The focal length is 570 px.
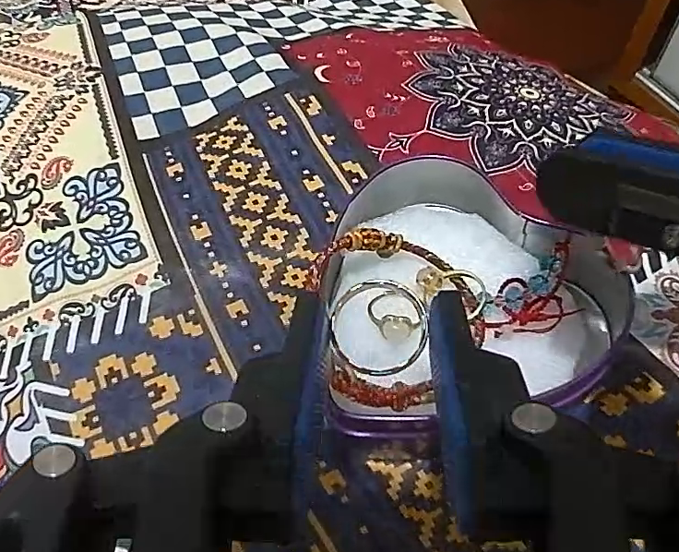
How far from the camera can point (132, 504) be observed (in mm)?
72

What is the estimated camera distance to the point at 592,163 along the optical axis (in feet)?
0.379

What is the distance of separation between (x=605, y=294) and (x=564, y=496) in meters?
0.117

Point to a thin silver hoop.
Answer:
(379, 326)

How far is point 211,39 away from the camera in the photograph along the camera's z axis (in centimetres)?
27.9

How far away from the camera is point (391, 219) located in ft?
0.651

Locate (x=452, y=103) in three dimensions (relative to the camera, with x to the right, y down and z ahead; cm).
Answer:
(5.2, -7.9, 25.0)

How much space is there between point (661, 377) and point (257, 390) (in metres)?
0.146

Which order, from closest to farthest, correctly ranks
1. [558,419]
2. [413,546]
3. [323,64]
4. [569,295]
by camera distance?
[558,419]
[413,546]
[569,295]
[323,64]

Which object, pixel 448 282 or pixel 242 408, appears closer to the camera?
pixel 242 408

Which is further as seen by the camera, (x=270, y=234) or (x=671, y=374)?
(x=270, y=234)

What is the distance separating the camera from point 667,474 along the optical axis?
6.9cm

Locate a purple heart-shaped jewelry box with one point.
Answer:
[576,386]

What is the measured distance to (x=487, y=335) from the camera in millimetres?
173

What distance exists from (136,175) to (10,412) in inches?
4.42

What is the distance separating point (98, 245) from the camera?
213 mm

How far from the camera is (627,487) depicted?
6.9cm

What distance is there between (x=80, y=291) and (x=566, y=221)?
0.171m

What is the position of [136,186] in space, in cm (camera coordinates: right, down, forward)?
(-8.6, -3.5, 22.7)
